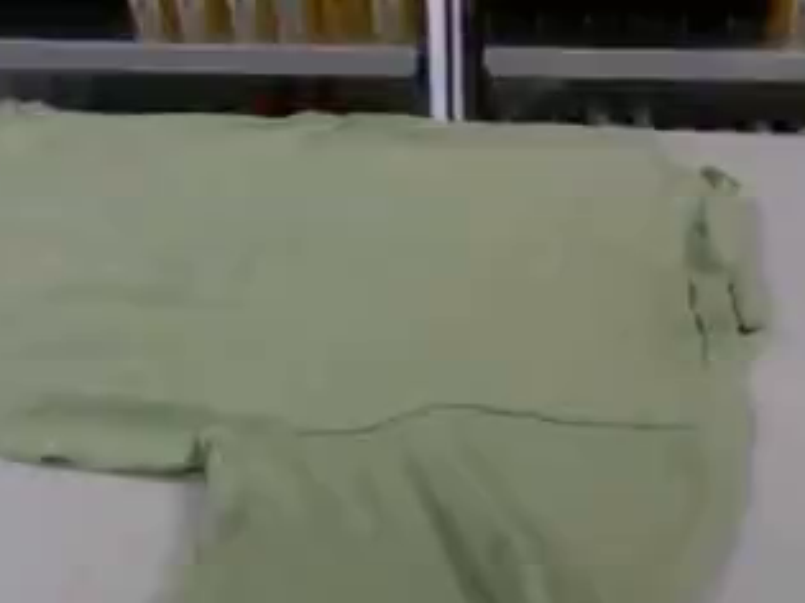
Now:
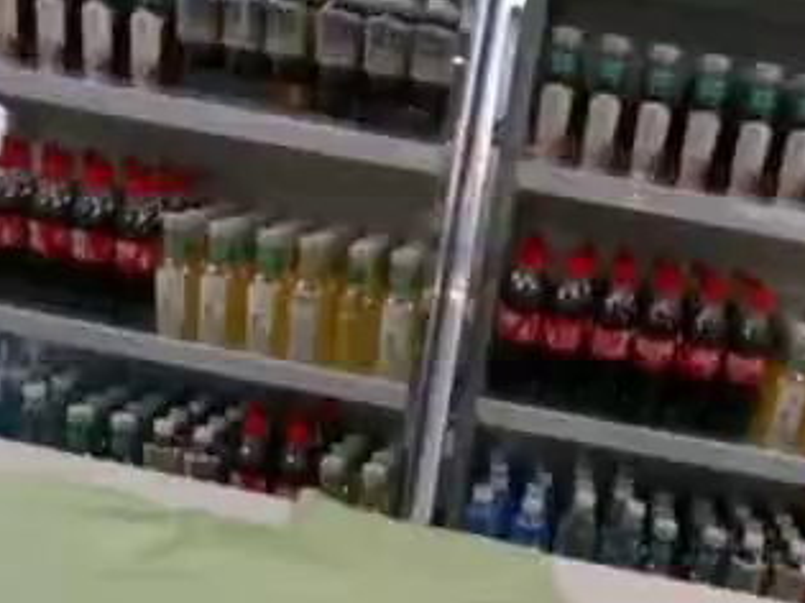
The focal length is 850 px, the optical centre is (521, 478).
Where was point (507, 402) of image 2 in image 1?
[515, 47]
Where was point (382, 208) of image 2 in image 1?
out of view
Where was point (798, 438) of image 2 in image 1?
out of view
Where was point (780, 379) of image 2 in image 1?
out of view
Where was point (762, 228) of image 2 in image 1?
out of view
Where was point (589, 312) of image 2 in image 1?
out of view
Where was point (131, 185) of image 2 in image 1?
out of view
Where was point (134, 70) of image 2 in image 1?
out of view
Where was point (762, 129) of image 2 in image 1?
out of view
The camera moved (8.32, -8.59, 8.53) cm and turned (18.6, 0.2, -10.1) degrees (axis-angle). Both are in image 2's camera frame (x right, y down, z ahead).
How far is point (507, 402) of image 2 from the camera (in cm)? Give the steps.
Same point in image 1: (515, 47)
Lens distortion: small
Corrected for the turn = (515, 47) rotated by (-18.6, -0.2, 10.1) degrees = (558, 358)
Shift in x = 558 - 507 = 51 px
Pixels from centre = 558 - 521 = 37 px
Depth = (focal length * move right - pixels from centre * move ahead) / shift = (850 * 8.32 - 37 * 8.53) / 51 = (7072 - 315.61) / 51 = 6756.39 / 51 = 132.5 cm
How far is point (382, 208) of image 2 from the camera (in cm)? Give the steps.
Same point in image 1: out of view, so can't triangulate
Depth ≈ 156.3 cm
